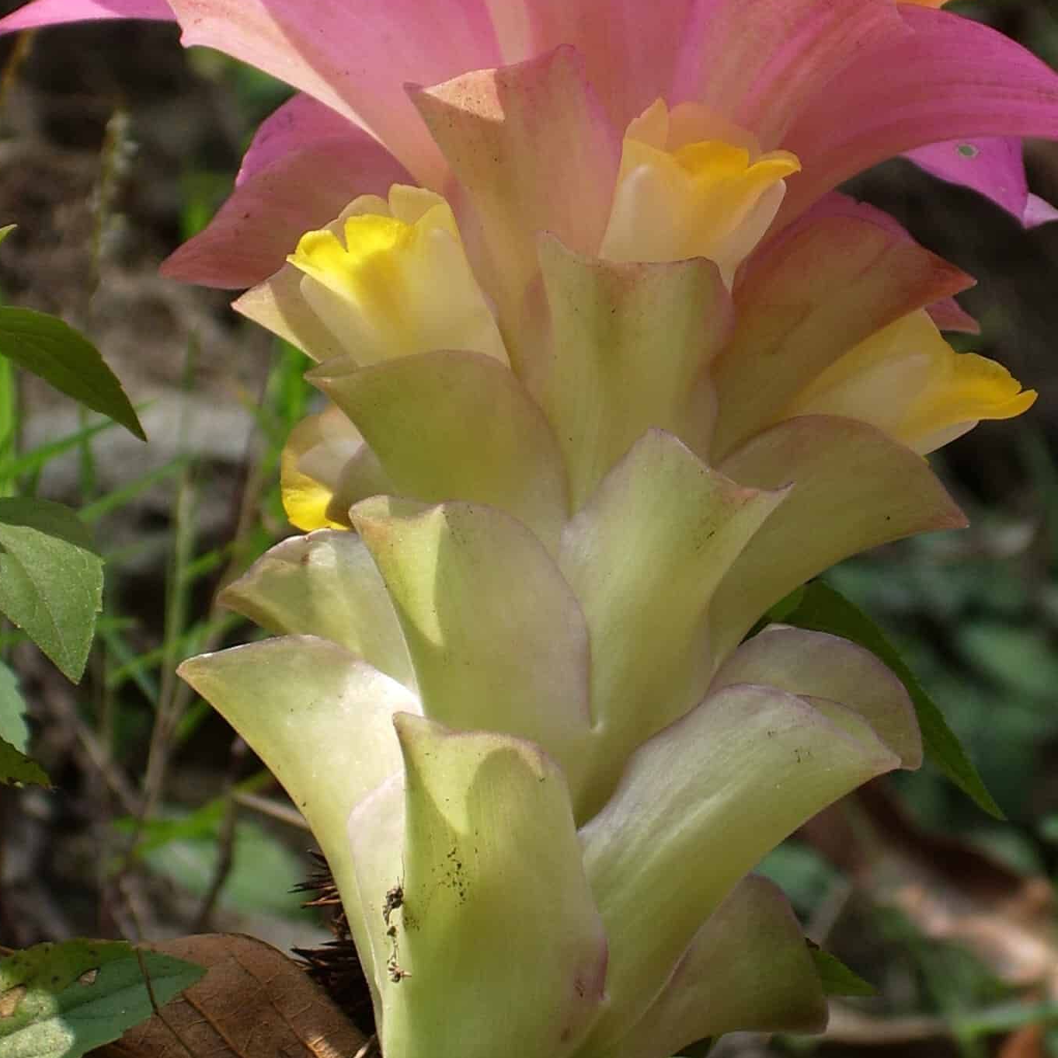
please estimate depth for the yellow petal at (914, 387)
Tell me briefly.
Looks like 0.23 m.
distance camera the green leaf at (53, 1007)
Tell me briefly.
Close to 0.21 m.
